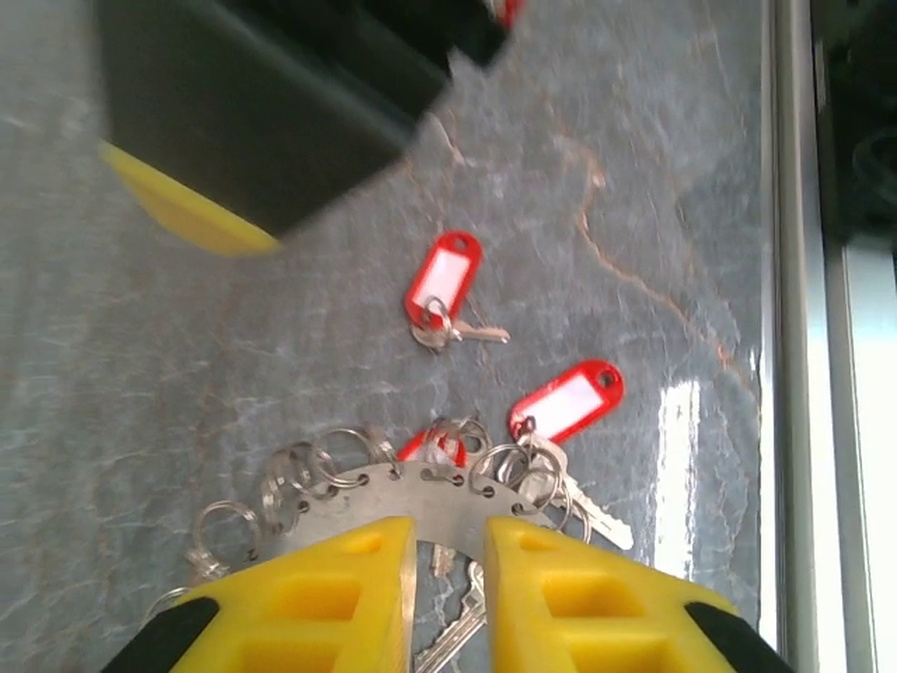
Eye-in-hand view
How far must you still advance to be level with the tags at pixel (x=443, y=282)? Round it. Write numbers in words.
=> Fifteen centimetres
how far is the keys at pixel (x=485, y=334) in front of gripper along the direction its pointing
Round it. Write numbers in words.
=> Thirteen centimetres
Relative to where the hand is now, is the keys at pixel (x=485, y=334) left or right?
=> Right
